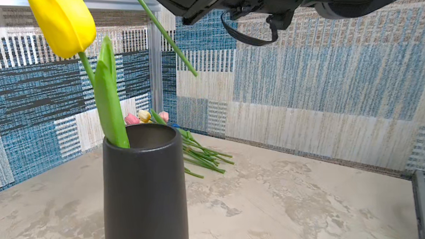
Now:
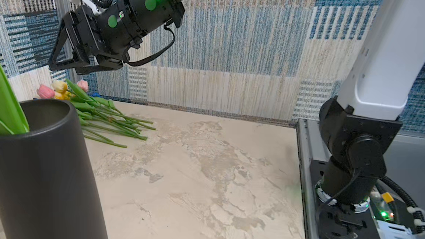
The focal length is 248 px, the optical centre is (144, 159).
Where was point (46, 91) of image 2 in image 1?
[132, 119]
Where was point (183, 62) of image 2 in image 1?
[268, 99]
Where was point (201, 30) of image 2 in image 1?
[291, 68]
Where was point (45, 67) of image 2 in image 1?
[132, 99]
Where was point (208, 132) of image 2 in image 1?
[293, 172]
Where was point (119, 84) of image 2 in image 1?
[197, 117]
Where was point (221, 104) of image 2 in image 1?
[310, 145]
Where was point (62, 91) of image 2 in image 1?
[145, 120]
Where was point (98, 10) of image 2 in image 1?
moved
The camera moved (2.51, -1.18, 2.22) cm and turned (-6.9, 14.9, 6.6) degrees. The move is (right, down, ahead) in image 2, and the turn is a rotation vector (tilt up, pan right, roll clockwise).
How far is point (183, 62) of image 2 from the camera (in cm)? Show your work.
Same point in image 1: (268, 99)
Lens distortion: small, but non-square pixels can throw off triangulation
Depth by eye ≈ 72.6 cm
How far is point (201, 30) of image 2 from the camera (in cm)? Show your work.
Same point in image 1: (291, 68)
Lens distortion: small, but non-square pixels can throw off triangulation
Depth by eye ≈ 66.4 cm
